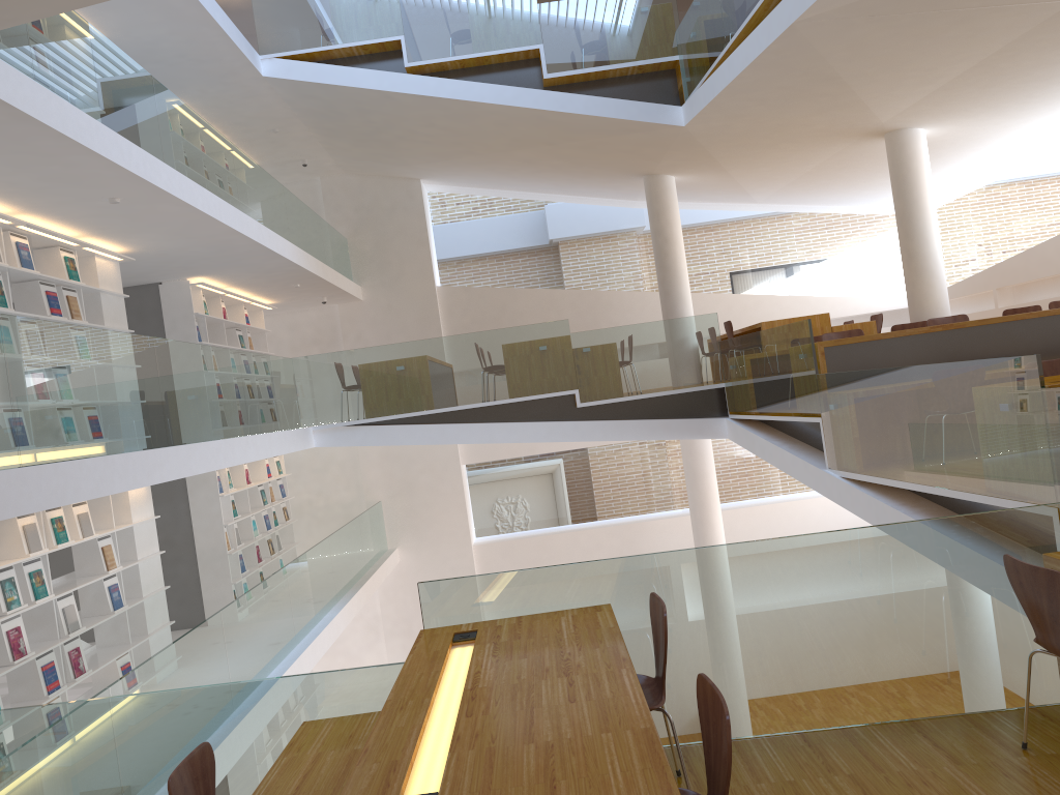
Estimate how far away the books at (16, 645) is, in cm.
610.9
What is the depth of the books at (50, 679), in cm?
645.2
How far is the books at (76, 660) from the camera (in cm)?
682.0
